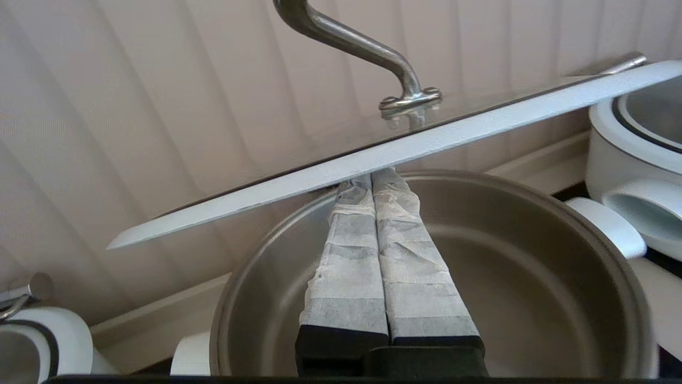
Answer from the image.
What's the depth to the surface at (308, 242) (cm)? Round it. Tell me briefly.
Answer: The camera sees the surface at (308, 242) at a depth of 39 cm.
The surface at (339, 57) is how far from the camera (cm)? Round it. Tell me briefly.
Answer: The camera is separated from the surface at (339, 57) by 39 cm.
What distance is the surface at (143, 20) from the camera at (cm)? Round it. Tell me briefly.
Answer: The camera is separated from the surface at (143, 20) by 32 cm.
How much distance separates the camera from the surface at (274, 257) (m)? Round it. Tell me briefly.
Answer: Along the camera's viewing axis, the surface at (274, 257) is 0.36 m out.
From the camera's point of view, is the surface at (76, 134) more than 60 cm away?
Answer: Nope.
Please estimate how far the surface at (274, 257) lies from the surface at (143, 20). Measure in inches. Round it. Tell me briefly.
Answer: The distance separating the surface at (274, 257) and the surface at (143, 20) is roughly 10 in.
